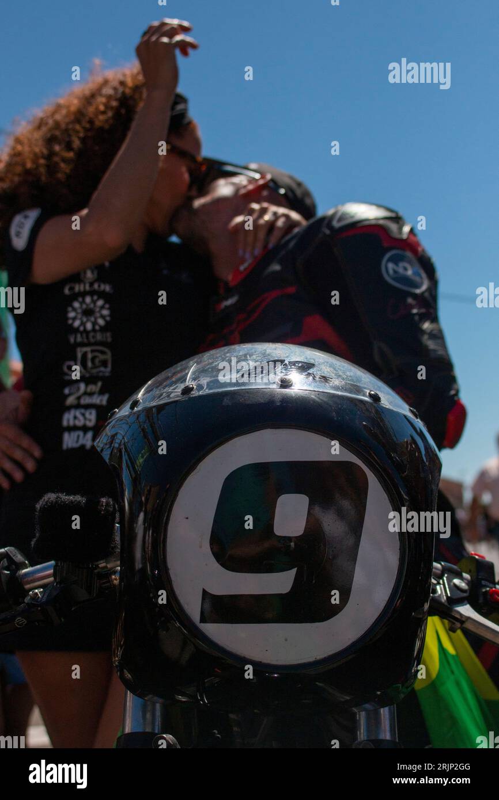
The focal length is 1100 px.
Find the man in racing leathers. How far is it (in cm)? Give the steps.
Pixel: (331, 292)
Opposite edges: (190, 202), (462, 407)
Size in pixels = sqrt((462 - 190)^2 + (407 - 202)^2) = 341 px
True size: about 52.0 cm
Distance from the camera = focal length * true size / size in pixels = 1100 * 52.0 / 341 = 167.7 cm
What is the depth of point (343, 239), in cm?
166.2
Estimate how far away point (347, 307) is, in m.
1.66
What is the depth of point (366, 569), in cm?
108.4
